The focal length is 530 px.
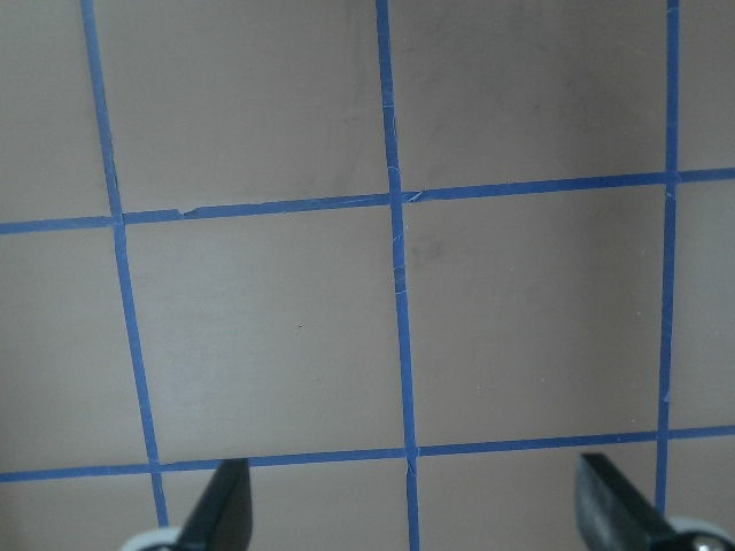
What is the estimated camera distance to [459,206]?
464 millimetres

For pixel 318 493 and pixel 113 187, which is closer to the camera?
pixel 113 187

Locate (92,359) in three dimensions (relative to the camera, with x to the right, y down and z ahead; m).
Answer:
(-0.256, 0.078, 0.492)

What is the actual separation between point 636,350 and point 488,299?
144 millimetres

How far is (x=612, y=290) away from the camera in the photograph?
47.5 cm

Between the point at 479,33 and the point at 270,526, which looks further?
the point at 270,526

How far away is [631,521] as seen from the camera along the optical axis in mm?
113

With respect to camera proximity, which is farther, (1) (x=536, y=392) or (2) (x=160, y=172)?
(1) (x=536, y=392)

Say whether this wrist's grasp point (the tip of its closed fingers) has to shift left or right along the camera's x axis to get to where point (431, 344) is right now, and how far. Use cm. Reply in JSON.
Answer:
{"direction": "right", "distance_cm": 4.4}

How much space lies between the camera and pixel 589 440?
0.50 meters

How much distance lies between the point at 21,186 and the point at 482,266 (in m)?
0.41

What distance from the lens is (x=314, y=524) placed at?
1.705 ft

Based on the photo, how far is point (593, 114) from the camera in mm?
449

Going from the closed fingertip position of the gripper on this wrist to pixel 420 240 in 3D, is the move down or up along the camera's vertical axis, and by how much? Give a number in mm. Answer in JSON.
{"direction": "up", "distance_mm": 88}

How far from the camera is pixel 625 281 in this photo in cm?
47.3

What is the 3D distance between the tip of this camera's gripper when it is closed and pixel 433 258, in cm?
32.3

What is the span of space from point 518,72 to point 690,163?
168mm

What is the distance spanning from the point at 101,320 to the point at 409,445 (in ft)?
1.00

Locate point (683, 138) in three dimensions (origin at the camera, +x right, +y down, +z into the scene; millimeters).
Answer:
(266, -116, 451)

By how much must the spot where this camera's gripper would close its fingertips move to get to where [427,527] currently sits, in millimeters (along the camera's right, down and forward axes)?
(44, 187, 359)

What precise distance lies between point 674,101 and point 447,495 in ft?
1.33

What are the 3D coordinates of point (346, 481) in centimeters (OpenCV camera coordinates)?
(-2.3, 19.7, 51.1)

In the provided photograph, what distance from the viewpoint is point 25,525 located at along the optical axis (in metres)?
0.52

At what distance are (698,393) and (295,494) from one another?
0.39 meters

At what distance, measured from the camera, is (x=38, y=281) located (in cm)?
48.0
